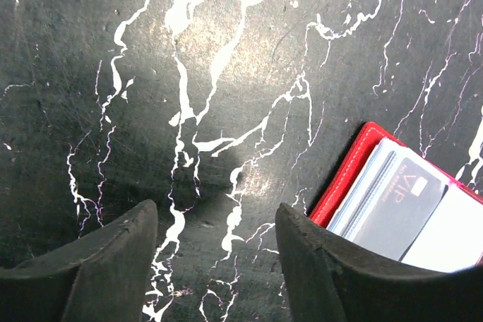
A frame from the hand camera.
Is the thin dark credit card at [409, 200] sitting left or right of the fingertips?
Going by the photo, right.

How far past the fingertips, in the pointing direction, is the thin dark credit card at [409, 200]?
0.025 m more.

